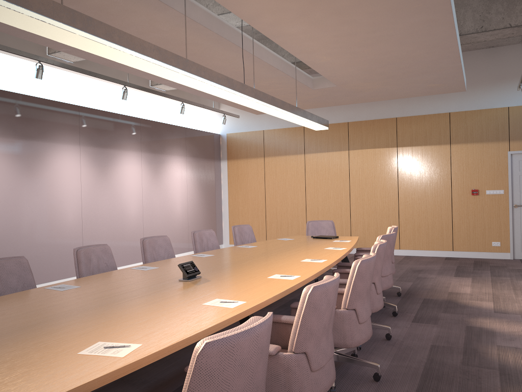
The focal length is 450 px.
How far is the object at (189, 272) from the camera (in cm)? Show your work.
Edges: (178, 264), (200, 277)
Actual size ≈ 21.7 cm
Size in the image = √((200 − 178)² + (277 − 264)²) = 26 px
Distance = focal length × actual size / size in the image = 450 × 21.7 / 26 = 375.6 cm
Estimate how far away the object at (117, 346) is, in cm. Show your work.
Edges: (103, 347), (130, 346)
Actual size ≈ 12.6 cm
Size in the image = √((130 − 103)² + (347 − 346)²) = 27 px
Distance = focal length × actual size / size in the image = 450 × 12.6 / 27 = 210.0 cm
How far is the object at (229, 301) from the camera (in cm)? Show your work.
Edges: (219, 301), (237, 301)
Actual size ≈ 11.7 cm
Size in the image = 237 − 219 = 18 px
Distance = focal length × actual size / size in the image = 450 × 11.7 / 18 = 292.5 cm
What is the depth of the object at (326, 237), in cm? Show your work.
Edges: (311, 236), (338, 237)
Actual size ≈ 41.4 cm
Size in the image = √((338 − 311)² + (237 − 236)²) = 27 px
Distance = focal length × actual size / size in the image = 450 × 41.4 / 27 = 690.0 cm
